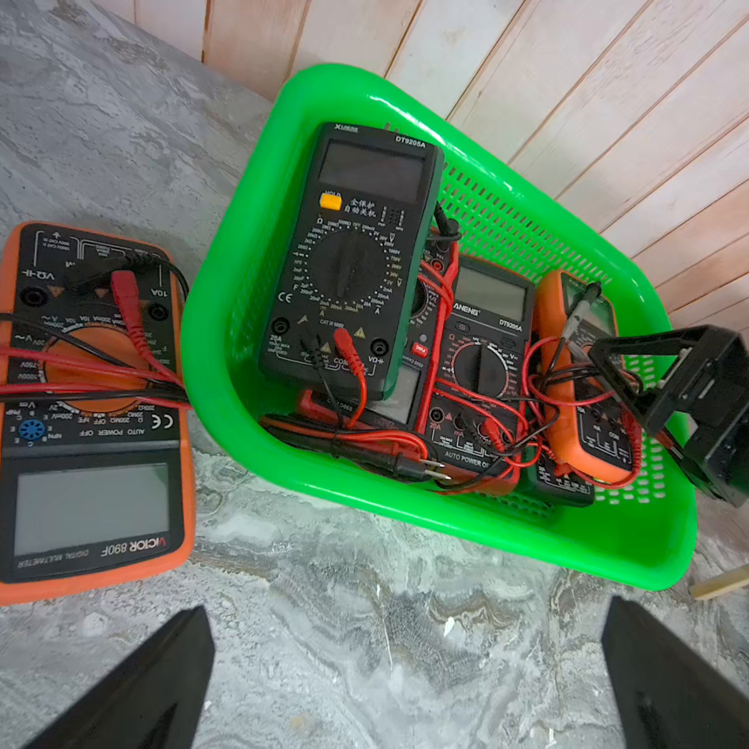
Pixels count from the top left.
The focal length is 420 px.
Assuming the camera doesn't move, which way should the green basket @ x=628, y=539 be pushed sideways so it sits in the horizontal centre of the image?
left

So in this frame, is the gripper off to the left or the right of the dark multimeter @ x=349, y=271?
right

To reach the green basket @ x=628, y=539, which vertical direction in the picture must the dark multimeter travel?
down

